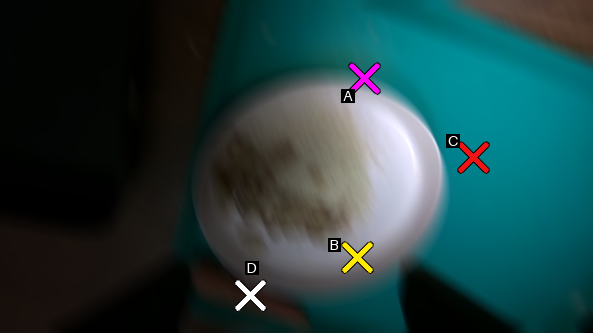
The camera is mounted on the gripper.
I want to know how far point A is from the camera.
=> 21.2 cm, roughly.
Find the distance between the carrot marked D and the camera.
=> Estimated at 26.9 cm.
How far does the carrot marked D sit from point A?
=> Around 20.7 cm, point to point.
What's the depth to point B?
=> That's 26.9 cm.
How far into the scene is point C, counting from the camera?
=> I'd estimate 24.0 cm.
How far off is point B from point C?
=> It's about 12.9 cm.
